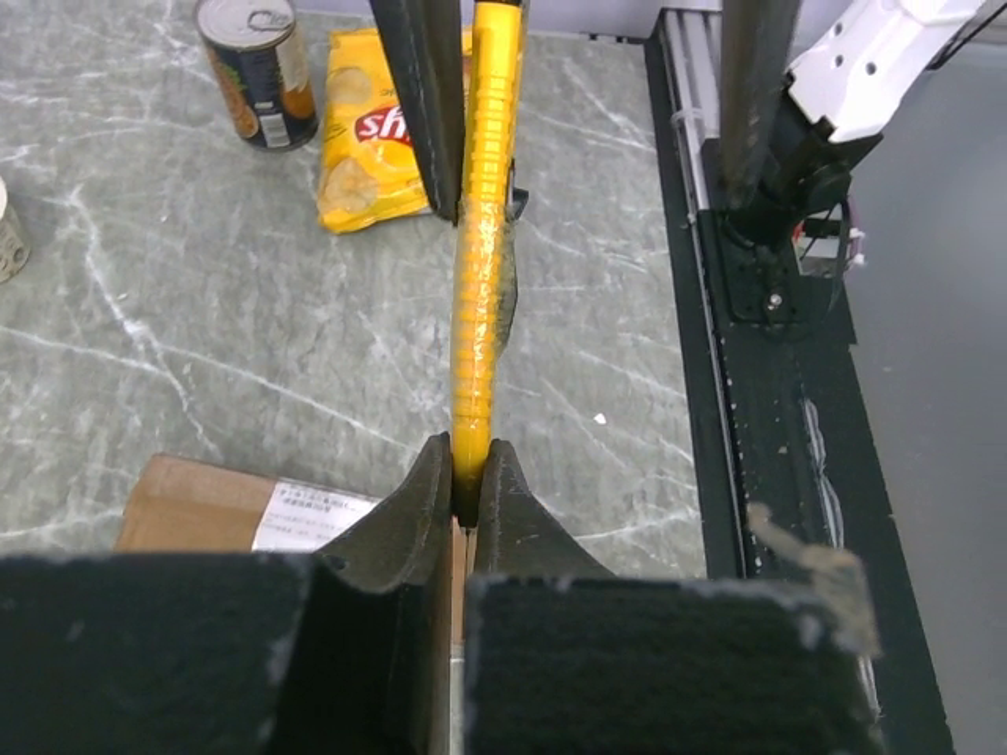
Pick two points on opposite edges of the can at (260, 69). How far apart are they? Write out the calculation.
Real size ~ 7.1 cm
Edges: (219, 83), (306, 54)
Apparent size = sqrt((306 - 219)**2 + (83 - 54)**2) = 92 px
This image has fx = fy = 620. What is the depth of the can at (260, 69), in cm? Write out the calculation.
Distance from the camera = focal length * real size / apparent size = 620 * 7.1 / 92 = 47.8 cm
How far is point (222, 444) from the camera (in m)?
0.44
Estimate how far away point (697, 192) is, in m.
0.58
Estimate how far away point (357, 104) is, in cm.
53.5
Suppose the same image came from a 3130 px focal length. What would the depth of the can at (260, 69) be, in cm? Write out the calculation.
Distance from the camera = focal length * real size / apparent size = 3130 * 7.1 / 92 = 241.6 cm
